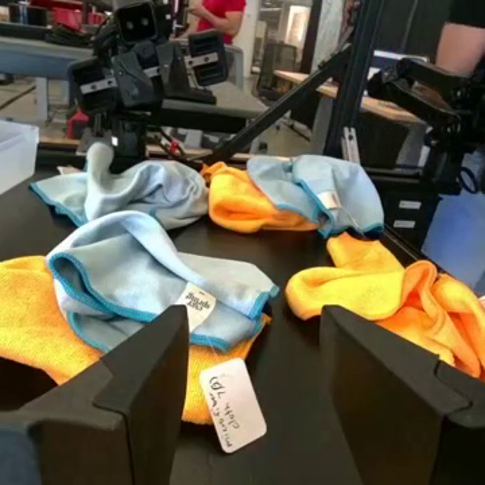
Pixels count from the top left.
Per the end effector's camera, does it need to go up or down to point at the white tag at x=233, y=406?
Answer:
down
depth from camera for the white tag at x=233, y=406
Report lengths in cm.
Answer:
27.2
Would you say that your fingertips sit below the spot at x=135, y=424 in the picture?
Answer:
no
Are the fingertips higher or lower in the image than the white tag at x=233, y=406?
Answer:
higher
